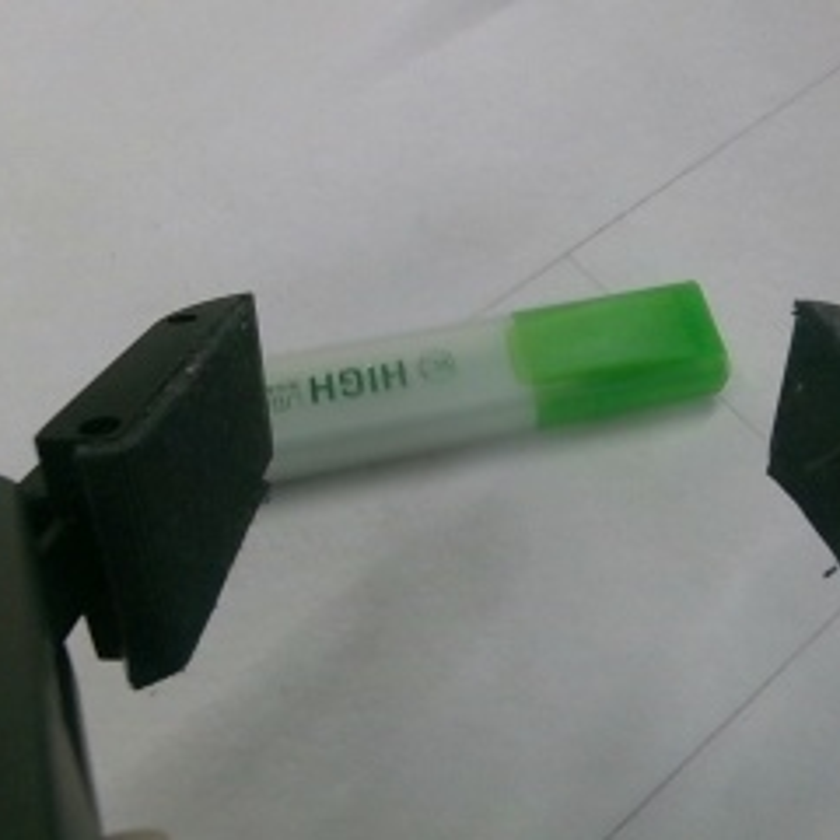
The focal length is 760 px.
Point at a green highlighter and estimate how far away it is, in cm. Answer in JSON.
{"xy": [603, 358], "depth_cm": 15.0}
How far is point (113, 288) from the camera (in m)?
0.176
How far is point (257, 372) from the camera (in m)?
0.106
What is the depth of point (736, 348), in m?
0.165
